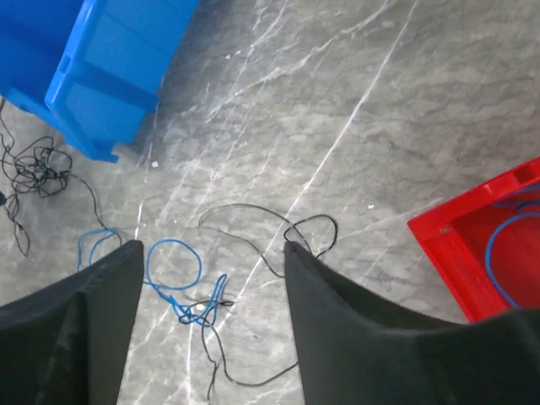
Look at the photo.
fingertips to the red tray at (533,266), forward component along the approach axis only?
0.033 m more.
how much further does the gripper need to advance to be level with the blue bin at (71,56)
Around 0.161 m to go.
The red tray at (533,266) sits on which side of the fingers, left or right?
Confirmed: right.
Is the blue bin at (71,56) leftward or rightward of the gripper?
Easy: left.
